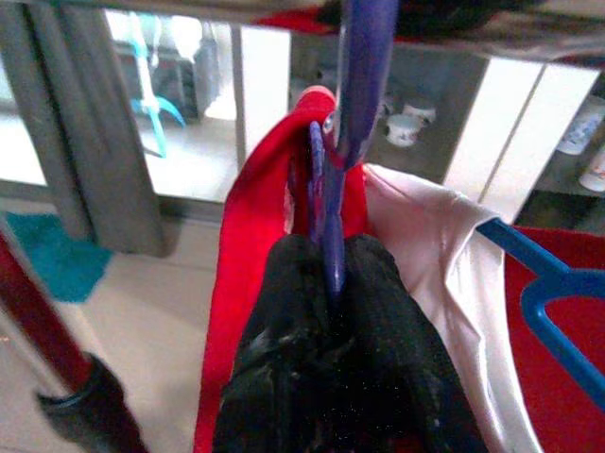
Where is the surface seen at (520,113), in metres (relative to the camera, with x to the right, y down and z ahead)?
(0.313, -0.154, 0.550)

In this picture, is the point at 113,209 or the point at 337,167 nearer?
the point at 337,167

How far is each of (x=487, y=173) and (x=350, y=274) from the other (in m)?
0.659

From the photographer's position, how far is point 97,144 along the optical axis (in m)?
0.811

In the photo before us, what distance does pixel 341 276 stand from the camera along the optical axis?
0.075m

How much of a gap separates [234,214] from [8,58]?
2.771 feet

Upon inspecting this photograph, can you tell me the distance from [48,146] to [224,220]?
902 mm

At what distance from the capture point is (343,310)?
0.234 ft

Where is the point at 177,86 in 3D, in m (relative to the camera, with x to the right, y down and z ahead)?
(-0.312, -0.329, 0.932)

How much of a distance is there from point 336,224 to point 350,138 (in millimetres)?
23

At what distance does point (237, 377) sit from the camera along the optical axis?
59 millimetres

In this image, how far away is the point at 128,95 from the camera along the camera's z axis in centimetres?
85.4

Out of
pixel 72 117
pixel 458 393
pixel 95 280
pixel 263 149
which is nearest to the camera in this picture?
pixel 458 393

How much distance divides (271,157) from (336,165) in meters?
0.068

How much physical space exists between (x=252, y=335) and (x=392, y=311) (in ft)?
0.079

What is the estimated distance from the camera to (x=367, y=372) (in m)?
0.060

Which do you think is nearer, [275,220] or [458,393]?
[458,393]

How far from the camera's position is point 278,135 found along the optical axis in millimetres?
135

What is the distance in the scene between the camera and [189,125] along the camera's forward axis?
3.306 ft

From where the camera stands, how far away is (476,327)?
125mm

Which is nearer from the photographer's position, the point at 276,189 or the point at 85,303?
the point at 276,189

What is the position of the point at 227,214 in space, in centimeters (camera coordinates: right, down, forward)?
(-2.8, -0.2, 13.7)

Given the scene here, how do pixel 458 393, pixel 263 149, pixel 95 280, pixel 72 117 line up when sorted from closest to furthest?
pixel 458 393 → pixel 263 149 → pixel 72 117 → pixel 95 280
